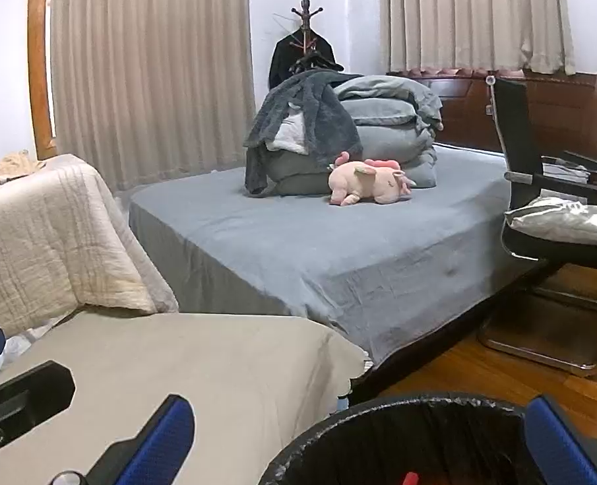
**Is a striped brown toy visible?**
no

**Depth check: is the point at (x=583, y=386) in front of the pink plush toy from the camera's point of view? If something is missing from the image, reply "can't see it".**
yes

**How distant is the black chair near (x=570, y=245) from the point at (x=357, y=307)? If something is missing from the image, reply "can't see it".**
around 0.65m

